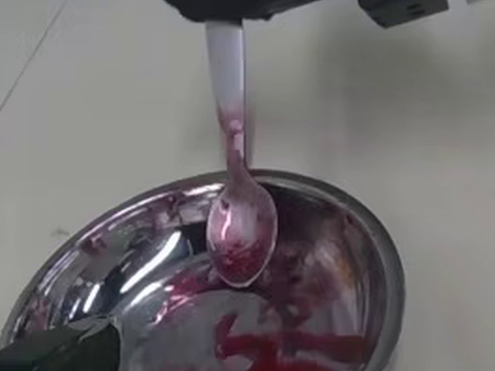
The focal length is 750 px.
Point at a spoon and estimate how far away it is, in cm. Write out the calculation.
Pixel: (244, 222)
Edge pixels: (241, 25), (241, 287)
Size in pixels = 287 - 25 = 262 px
Real size ~ 9.9 cm
Depth = focal length * real size / size in pixels = 750 * 9.9 / 262 = 28.3 cm
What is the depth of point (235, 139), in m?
0.283
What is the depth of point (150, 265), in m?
0.279
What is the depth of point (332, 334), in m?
0.249
